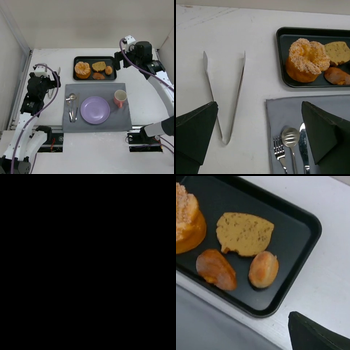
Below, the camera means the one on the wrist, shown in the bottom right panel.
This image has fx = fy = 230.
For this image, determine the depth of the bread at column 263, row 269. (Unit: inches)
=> about 15.6 inches
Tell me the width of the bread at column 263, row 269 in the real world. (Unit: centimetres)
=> about 5.1 centimetres
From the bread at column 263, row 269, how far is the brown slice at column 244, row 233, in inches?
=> about 3.8 inches
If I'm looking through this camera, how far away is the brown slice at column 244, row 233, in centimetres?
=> about 44.7 centimetres
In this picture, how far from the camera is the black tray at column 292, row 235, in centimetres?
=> about 46.4 centimetres
